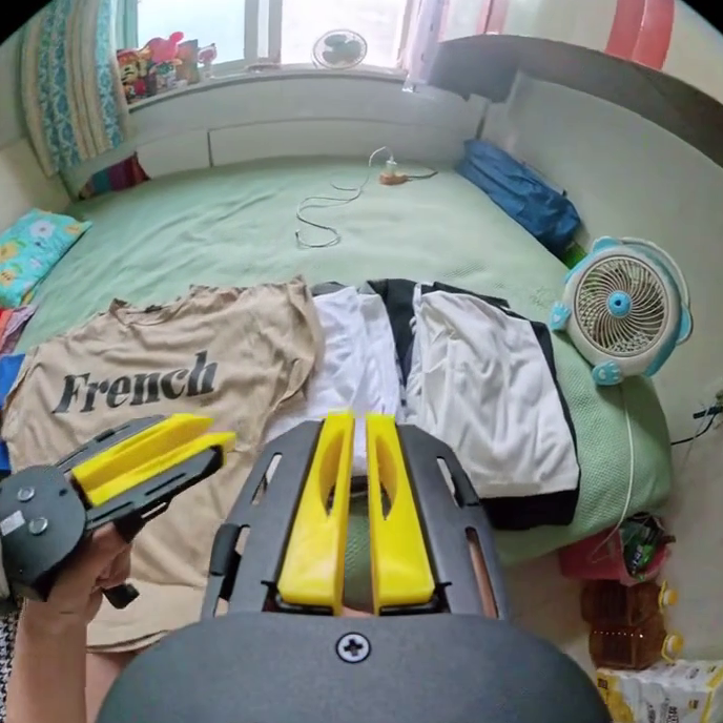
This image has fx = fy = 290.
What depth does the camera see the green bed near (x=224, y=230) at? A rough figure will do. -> About 76 cm
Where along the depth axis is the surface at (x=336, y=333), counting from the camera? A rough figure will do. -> About 44 cm
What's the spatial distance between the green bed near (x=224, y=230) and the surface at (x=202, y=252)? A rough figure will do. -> About 13 cm
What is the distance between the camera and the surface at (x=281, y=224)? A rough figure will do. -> About 79 cm
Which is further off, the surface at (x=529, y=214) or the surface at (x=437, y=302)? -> The surface at (x=529, y=214)
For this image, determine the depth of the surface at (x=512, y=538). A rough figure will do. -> About 34 cm
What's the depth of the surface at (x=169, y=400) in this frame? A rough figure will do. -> About 42 cm
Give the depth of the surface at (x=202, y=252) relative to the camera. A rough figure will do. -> About 68 cm
